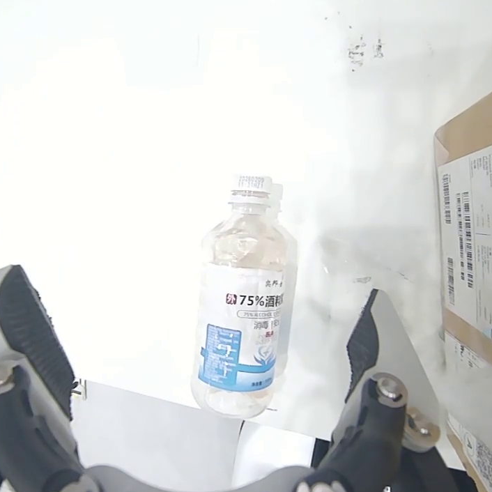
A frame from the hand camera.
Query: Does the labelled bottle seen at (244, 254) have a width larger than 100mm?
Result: nope
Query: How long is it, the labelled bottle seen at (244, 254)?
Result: roughly 176mm
